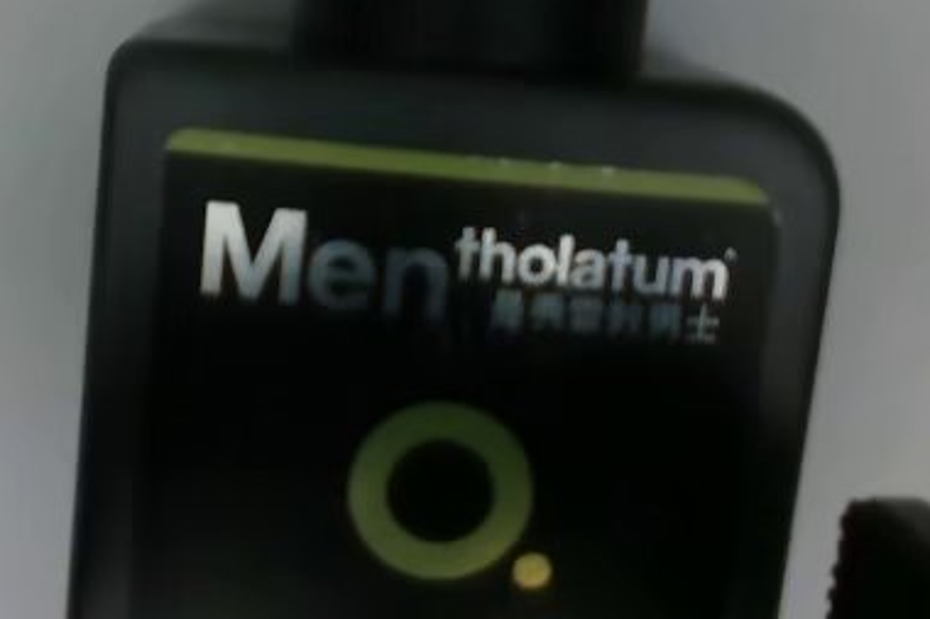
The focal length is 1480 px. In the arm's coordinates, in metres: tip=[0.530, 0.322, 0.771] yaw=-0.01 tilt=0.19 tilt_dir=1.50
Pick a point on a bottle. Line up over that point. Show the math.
Bottle: pixel (449, 409)
Spot straight below the gripper: (339, 536)
Gap right in the image: about 0.009 m
Gap up in the image: about 0.011 m
Image right, in the arm's axes = (cos(yaw), sin(yaw)) = (cos(-0.01), sin(-0.01)) = (1.000, -0.010)
Image up, in the arm's axes = (-sin(yaw), cos(yaw)) = (0.010, 1.000)
Move = gap right * image right + gap up * image up = 0.009 * (1.000, -0.010) + 0.011 * (0.010, 1.000) = (0.009, 0.011) m
New position = tip + move = (0.530, 0.322) + (0.009, 0.011) = (0.539, 0.333) m
Length of the move = sqrt(0.009^2 + 0.011^2) = 0.014 m
Lined up already (within 0.02 m)? 0.014 < 0.02, so yes
